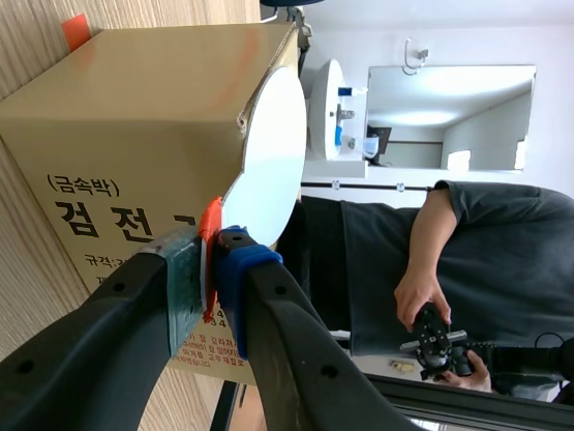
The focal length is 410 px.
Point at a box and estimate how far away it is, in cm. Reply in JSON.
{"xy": [124, 138], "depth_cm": 14.1}
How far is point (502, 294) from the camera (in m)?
0.994
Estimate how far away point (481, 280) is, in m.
1.000
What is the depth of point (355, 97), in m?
2.326
